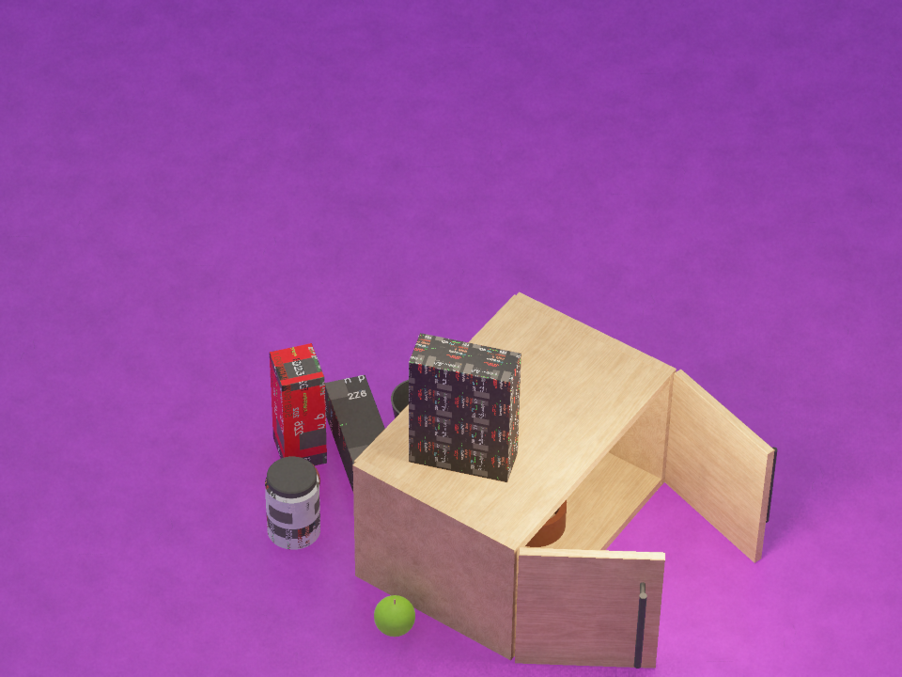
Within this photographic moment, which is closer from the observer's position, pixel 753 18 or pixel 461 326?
pixel 461 326

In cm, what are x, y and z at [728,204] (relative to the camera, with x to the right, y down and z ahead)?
(47.3, -22.8, 535.0)

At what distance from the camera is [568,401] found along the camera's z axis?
468.3 centimetres

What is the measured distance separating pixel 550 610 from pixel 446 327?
72.7 centimetres

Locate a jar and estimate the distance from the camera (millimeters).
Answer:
[292,503], 4720 millimeters

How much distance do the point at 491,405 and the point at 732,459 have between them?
1.458 feet

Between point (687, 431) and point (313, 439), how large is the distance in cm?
58.3

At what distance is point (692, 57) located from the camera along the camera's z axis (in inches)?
221.10

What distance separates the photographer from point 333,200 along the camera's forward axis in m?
5.348

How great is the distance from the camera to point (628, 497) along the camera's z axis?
15.948 ft

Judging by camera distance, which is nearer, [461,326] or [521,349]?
[521,349]

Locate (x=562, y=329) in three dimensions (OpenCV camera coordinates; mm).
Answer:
(170, -14, 4787)

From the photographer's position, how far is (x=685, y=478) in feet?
15.888

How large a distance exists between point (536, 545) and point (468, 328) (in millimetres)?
494

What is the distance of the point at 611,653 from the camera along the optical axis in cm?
462.4

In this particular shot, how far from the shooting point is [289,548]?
4.794m

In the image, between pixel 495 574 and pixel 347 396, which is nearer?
pixel 495 574

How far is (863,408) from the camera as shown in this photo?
5.020 metres
